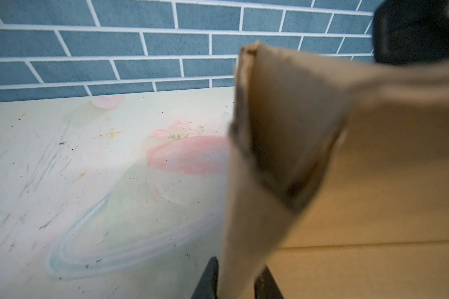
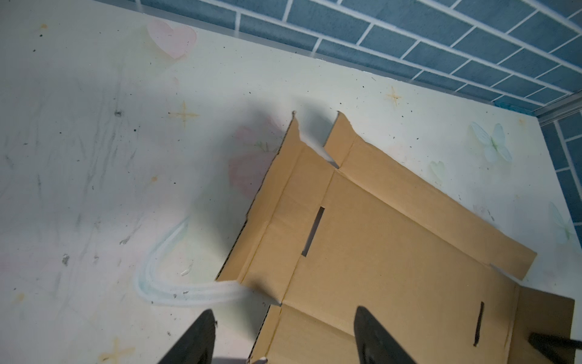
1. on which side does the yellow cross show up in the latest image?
Left.
